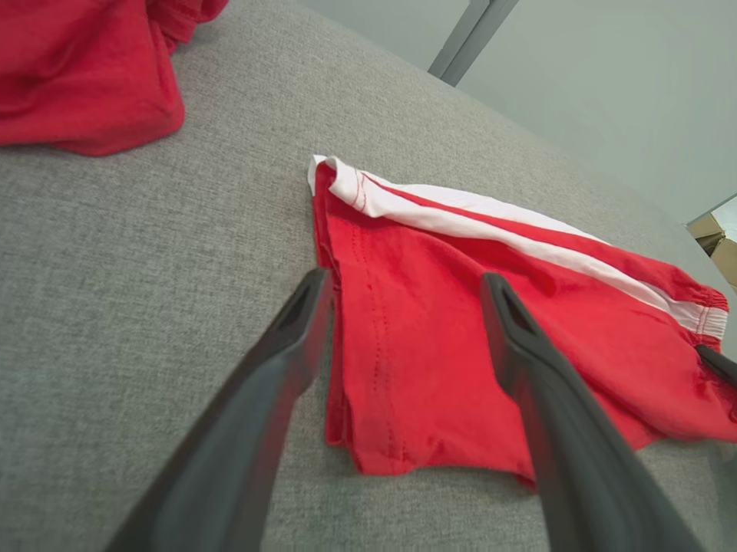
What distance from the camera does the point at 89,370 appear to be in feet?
0.35

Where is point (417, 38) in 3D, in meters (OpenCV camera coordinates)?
(0.079, -0.388, 0.588)

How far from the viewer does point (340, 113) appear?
0.713 ft

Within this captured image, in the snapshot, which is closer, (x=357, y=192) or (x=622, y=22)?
(x=357, y=192)

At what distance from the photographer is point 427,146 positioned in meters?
0.25

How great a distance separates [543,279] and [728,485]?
0.612ft

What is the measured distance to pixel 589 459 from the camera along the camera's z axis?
60 millimetres

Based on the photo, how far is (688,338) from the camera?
254 millimetres

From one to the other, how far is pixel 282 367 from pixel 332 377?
63 mm

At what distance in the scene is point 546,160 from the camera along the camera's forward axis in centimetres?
35.0

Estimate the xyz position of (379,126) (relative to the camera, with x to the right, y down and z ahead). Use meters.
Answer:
(0.007, -0.094, 0.230)

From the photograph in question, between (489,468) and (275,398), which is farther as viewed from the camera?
(489,468)

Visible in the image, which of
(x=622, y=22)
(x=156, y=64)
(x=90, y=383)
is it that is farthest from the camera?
(x=622, y=22)

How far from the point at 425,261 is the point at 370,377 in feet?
0.21

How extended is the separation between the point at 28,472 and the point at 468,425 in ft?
0.45

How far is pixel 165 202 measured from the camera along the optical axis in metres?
0.14

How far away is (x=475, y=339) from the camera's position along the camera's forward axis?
17.2cm

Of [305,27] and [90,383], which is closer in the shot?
[90,383]

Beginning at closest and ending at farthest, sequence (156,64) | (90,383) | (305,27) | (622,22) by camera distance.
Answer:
(90,383) → (156,64) → (305,27) → (622,22)

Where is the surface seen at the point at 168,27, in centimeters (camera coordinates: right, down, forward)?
(-9.1, -11.2, 16.7)

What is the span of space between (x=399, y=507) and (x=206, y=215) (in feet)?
0.41

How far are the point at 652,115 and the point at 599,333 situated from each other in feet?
2.36

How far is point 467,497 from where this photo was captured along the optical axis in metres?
0.14
